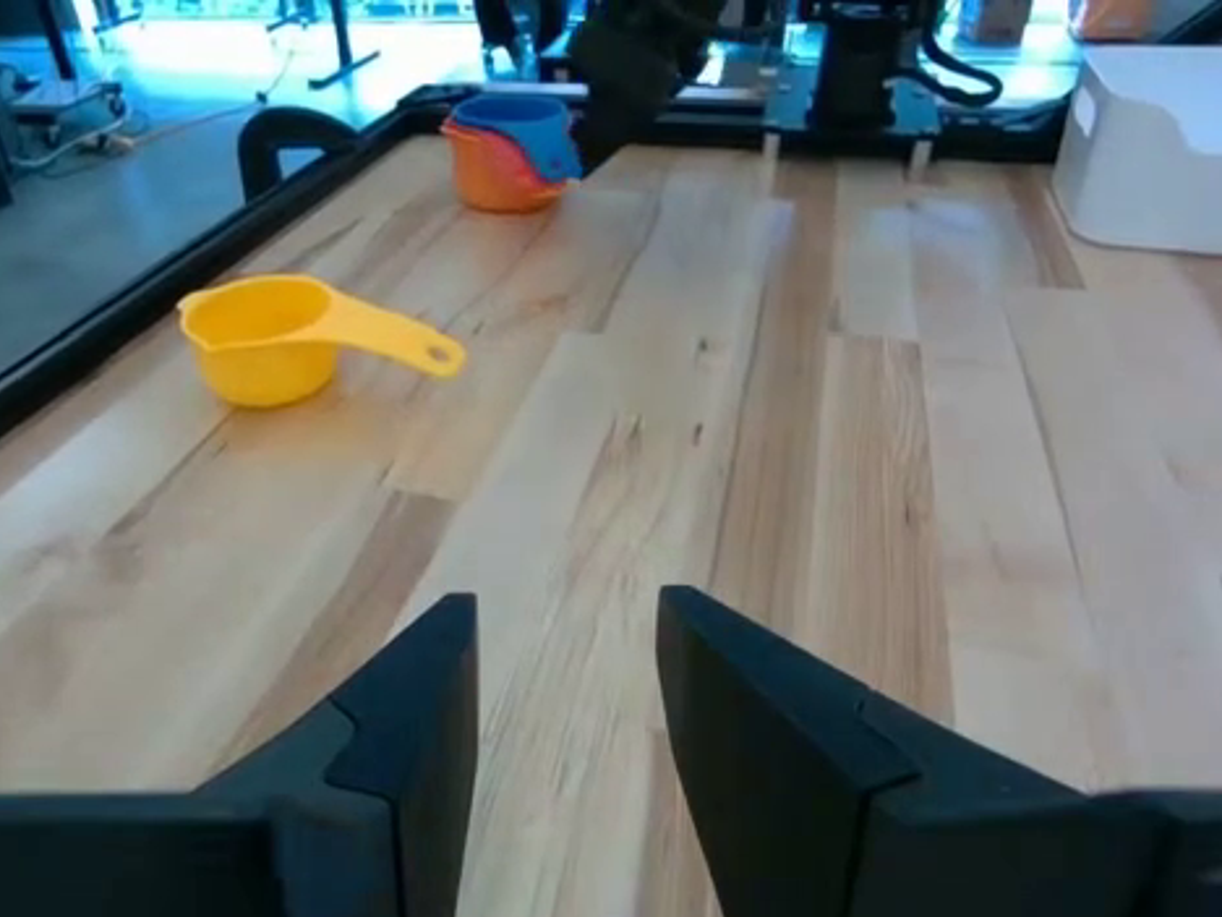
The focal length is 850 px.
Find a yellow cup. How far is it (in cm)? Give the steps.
Pixel: (272, 325)
Opposite edges: (312, 277), (329, 380)
Apparent size = √((329 − 312)² + (380 − 277)²) = 104 px
Actual size ≈ 5.3 cm
Distance = focal length × actual size / apparent size = 850 × 5.3 / 104 = 43.3 cm
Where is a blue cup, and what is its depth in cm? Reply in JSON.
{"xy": [526, 118], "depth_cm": 60.3}
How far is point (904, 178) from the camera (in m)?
0.623
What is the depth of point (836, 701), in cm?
7.3
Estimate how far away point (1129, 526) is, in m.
0.311
